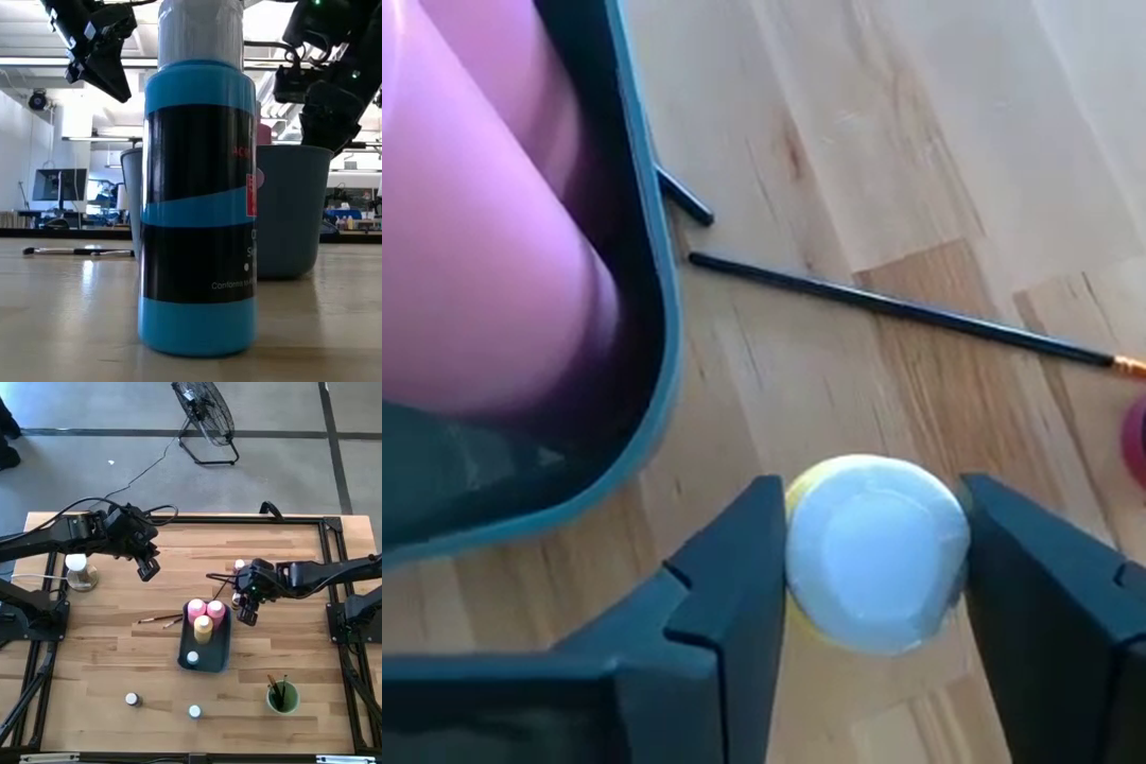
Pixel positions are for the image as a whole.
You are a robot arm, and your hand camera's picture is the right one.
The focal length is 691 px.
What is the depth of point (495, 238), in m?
0.093
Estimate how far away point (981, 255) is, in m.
0.211
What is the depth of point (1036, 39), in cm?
22.8
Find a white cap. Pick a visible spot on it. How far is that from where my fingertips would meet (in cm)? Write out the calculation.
Where the fingertips would meet: pixel (882, 499), depth ≈ 10.9 cm
White cap: pixel (877, 550), depth ≈ 9.4 cm
Forward = object depth - fingertip depth = 9.4 - 10.9 = -1.5 cm
Right of the fingertips ≈ -0.2 cm
Down from the fingertips ≈ 0.4 cm
Total distance = √(forward² + right² + down²) = √((-1.5)² + (-0.2)² + 0.4²) = 1.6 cm
